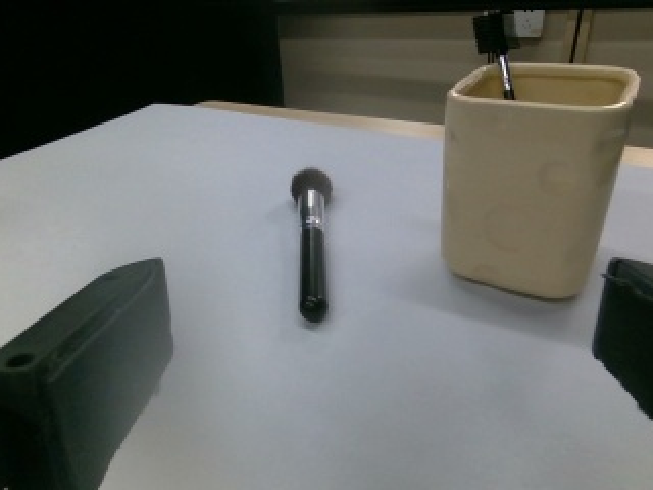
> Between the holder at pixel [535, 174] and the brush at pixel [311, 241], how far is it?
about 142 millimeters
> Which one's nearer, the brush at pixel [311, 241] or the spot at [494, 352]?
the spot at [494, 352]
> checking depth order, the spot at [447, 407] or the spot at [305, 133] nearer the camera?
the spot at [447, 407]
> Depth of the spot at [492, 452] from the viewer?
about 173 millimeters
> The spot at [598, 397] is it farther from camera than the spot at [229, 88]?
no
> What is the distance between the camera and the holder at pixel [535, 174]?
about 202 millimeters
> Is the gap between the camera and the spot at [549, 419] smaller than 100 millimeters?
no
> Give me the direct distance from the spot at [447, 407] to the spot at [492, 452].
about 26 millimeters
